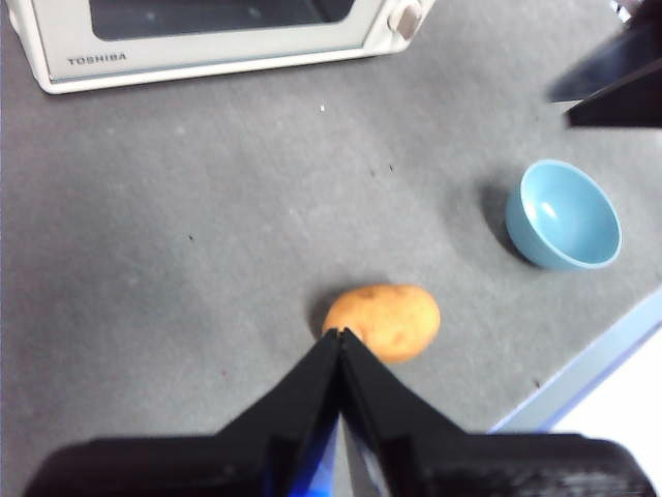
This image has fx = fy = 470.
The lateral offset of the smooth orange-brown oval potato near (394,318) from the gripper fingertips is 0.041m to the right.
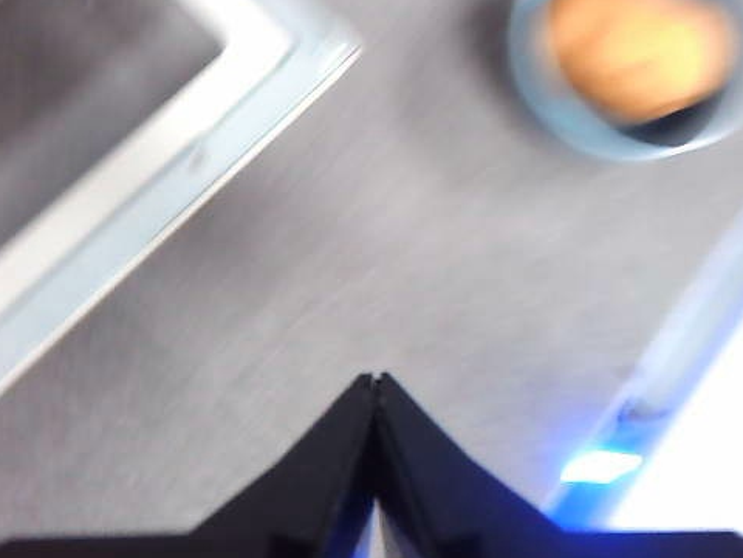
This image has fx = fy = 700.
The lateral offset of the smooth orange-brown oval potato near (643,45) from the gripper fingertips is 0.130m to the right.
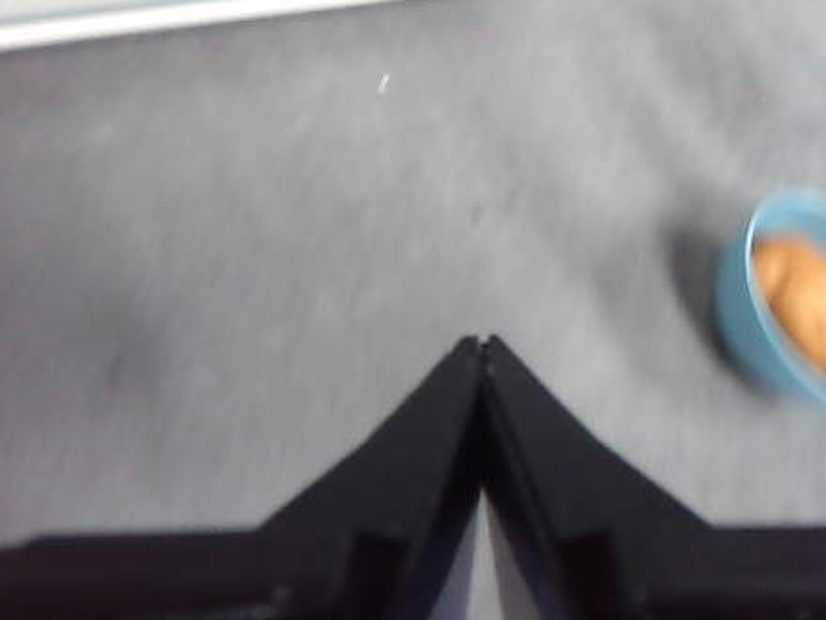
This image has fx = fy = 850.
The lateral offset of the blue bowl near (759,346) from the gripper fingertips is 0.145m to the right.
